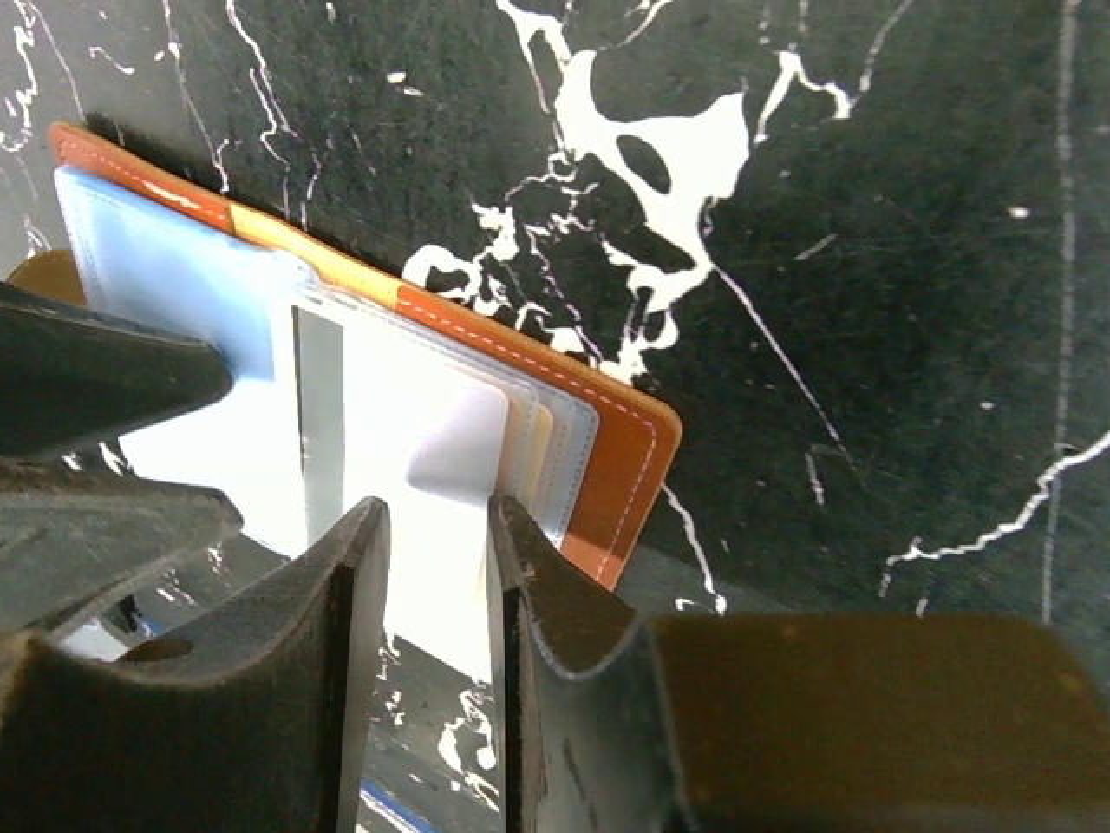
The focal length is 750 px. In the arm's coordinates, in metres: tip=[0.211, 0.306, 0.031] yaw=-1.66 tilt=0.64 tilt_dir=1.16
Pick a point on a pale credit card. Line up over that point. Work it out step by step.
Pale credit card: pixel (422, 408)
Spot straight below the gripper: (472, 474)
Gap right in the picture ≈ -0.013 m
Gap up in the picture ≈ 0.012 m
Picture right, in the arm's axes = (cos(yaw), sin(yaw)) = (cos(-1.66), sin(-1.66)) = (-0.089, -0.996)
Picture up, in the arm's axes = (-sin(yaw), cos(yaw)) = (0.996, -0.089)
Move = gap right · picture right + gap up · picture up = -0.013 · (-0.089, -0.996) + 0.012 · (0.996, -0.089) = (0.013, 0.012) m
Target = tip + move = (0.211, 0.306) + (0.013, 0.012) = (0.224, 0.318) m
Length of the move = √(0.013² + 0.012²) = 0.018 m
Already lined up (within 0.02 m)? 0.018 < 0.02, so yes
